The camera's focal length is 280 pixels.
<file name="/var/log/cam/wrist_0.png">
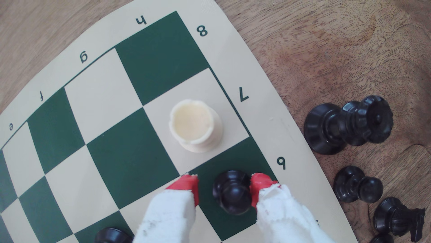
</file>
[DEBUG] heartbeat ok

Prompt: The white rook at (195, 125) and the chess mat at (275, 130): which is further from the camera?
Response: The chess mat.

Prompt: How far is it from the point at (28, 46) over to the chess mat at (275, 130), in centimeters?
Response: 16.9 centimeters.

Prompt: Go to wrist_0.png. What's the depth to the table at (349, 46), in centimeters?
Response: 13.3 centimeters.

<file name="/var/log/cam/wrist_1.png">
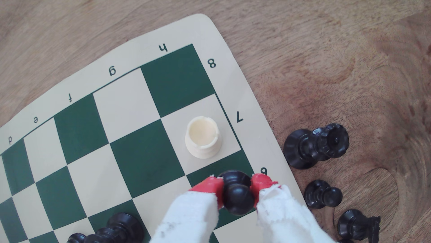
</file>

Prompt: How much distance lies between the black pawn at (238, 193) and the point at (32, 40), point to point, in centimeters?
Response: 21.3 centimeters.

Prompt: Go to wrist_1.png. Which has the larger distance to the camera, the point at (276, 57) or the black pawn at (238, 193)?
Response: The point at (276, 57).

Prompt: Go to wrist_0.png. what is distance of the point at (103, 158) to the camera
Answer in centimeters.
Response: 12.5 centimeters.

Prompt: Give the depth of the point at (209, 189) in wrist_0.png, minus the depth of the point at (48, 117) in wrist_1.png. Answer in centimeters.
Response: -3.7 centimeters.

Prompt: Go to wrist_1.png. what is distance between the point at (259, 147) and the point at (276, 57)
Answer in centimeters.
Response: 6.1 centimeters.

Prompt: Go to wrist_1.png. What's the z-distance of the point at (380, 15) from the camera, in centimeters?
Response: 19.4 centimeters.

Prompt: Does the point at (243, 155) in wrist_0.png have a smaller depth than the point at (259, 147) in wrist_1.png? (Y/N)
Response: Y.

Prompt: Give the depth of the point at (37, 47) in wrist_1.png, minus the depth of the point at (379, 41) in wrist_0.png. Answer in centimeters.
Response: 3.6 centimeters.

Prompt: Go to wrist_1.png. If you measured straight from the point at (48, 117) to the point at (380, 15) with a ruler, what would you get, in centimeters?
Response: 28.8 centimeters.

